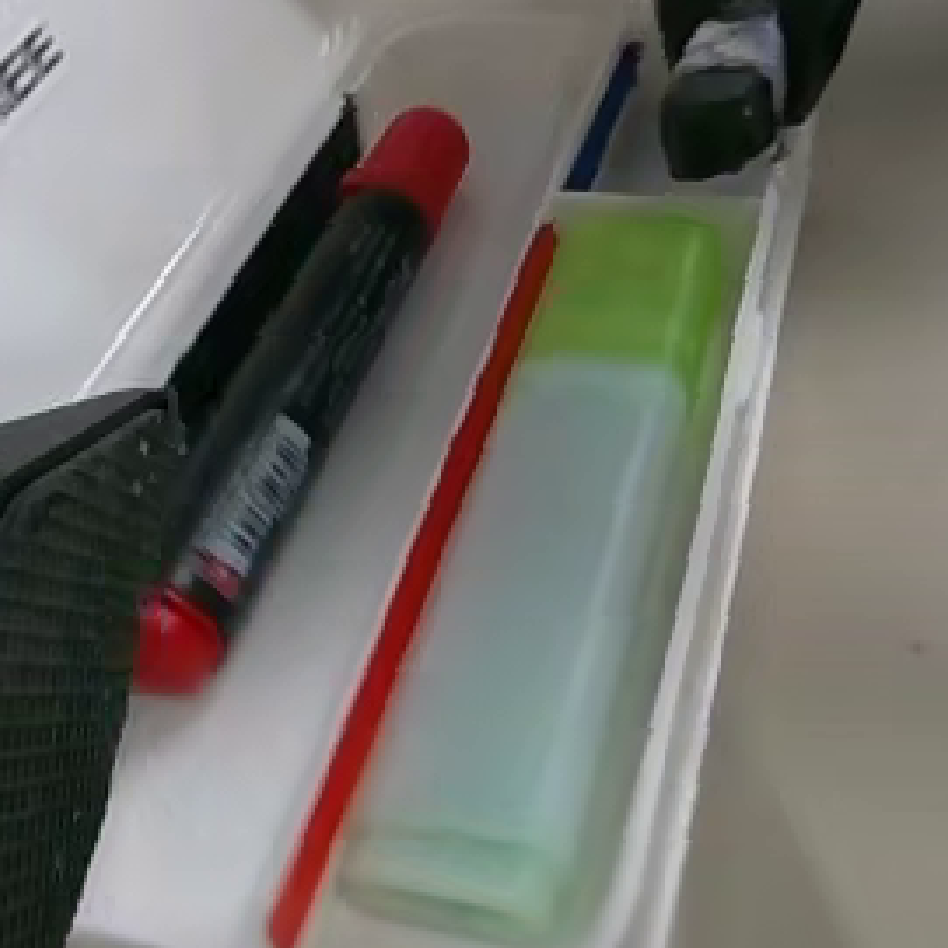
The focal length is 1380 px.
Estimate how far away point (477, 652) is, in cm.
17.0
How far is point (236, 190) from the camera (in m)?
0.24
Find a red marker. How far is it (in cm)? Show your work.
Position in the image: (292, 390)
Opposite edges: (239, 374), (336, 422)
Size in pixels = √((336 − 239)² + (422 − 374)²) = 108 px
Real size ≈ 1.6 cm
Depth = focal length × real size ÷ size in pixels = 1380 × 1.6 ÷ 108 = 20.4 cm
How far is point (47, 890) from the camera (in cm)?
7.5
